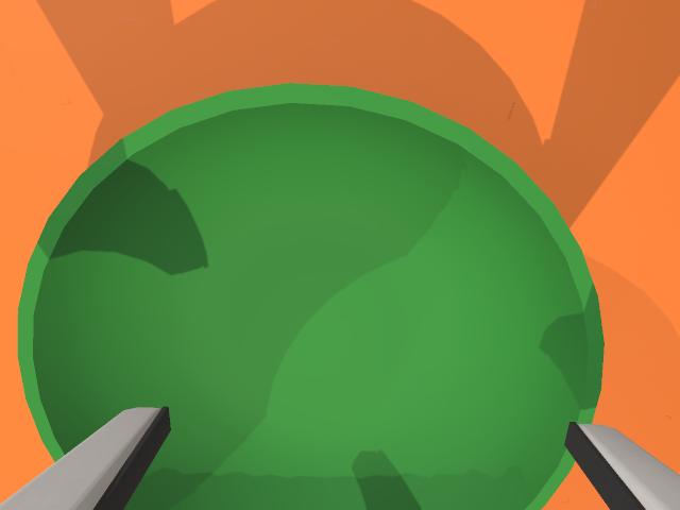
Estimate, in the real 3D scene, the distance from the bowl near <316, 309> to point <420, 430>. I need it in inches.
~1.7 in.
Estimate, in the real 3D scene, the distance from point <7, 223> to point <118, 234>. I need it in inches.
~1.8 in.
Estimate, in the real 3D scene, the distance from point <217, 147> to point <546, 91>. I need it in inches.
~3.0 in.
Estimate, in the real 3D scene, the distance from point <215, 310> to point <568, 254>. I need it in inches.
~3.3 in.
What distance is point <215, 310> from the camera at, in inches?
~4.1 in.
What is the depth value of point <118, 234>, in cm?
~8.3 cm.
